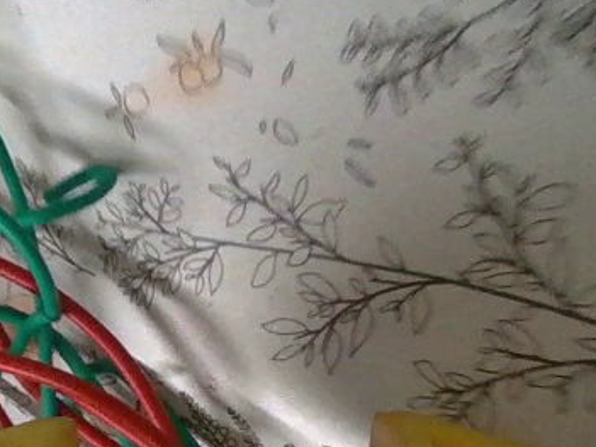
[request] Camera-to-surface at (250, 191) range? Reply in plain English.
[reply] The depth is 113 millimetres.
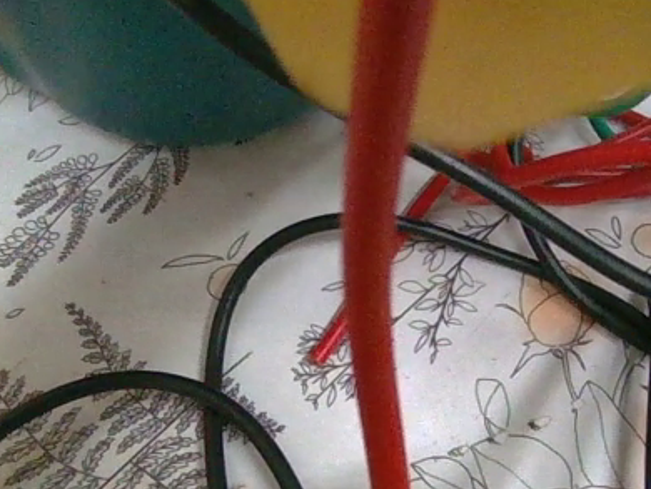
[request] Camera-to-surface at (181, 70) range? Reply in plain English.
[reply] The depth is 122 millimetres.
